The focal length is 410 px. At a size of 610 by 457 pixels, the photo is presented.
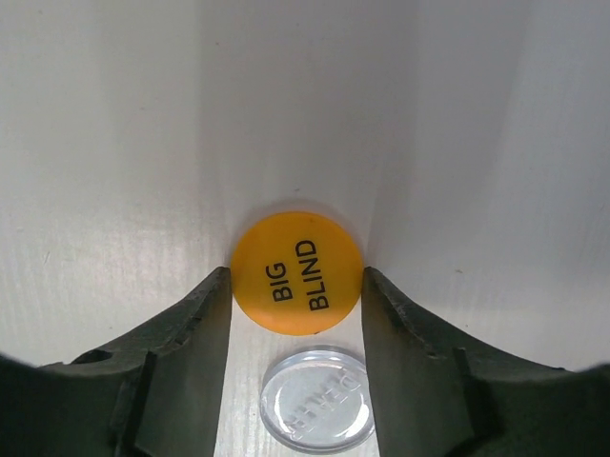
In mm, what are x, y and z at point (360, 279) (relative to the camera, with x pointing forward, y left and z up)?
(146, -20, -18)

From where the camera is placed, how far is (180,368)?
80mm

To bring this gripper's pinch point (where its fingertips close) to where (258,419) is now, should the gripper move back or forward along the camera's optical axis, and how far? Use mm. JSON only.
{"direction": "forward", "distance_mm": 27}

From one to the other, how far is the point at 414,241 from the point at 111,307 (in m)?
0.117

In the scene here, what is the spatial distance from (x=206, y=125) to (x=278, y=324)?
7.4 cm

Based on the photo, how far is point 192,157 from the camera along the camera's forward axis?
13.8cm

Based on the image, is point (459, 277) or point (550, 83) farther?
point (459, 277)

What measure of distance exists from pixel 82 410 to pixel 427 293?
12.8cm

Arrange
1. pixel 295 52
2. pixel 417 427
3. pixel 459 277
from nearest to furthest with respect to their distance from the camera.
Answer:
1. pixel 417 427
2. pixel 295 52
3. pixel 459 277

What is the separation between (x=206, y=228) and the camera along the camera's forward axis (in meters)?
0.147

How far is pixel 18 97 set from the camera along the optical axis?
13.3cm

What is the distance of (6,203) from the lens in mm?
145

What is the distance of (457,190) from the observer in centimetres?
14.0

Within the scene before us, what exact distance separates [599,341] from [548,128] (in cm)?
8.9

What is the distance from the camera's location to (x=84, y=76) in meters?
0.130

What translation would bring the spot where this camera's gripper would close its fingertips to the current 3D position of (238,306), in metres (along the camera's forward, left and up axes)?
(0.008, 0.023, -0.013)

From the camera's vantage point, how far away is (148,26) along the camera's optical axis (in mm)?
125

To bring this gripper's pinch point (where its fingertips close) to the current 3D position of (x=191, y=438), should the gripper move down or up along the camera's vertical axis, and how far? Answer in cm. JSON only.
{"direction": "down", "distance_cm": 2.9}

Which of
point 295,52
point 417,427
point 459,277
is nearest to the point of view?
point 417,427

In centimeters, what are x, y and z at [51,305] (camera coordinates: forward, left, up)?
(15.9, 9.9, -3.0)

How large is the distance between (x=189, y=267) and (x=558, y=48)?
0.141 m

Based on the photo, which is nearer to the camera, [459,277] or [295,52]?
[295,52]

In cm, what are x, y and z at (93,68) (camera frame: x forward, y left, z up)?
(12.9, 6.7, 5.1)

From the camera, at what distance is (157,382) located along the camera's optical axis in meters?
0.067

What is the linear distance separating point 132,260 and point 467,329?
0.130m

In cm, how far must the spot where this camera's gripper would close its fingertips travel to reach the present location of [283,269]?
0.8
